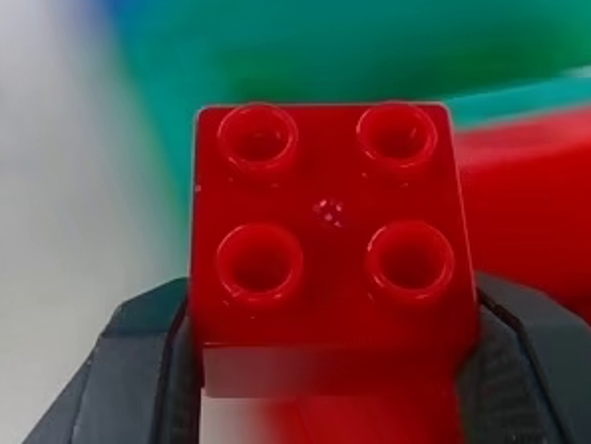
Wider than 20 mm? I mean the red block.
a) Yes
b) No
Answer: a
